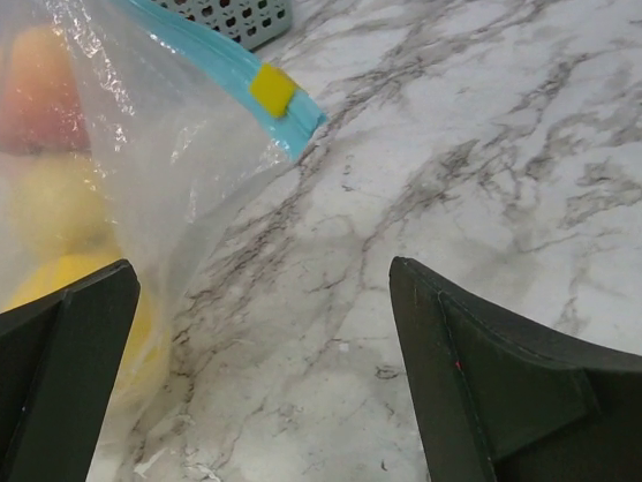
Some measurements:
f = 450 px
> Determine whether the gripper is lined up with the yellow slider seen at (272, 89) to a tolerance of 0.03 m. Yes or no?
No.
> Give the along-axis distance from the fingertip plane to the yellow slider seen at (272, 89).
About 2.2 cm.
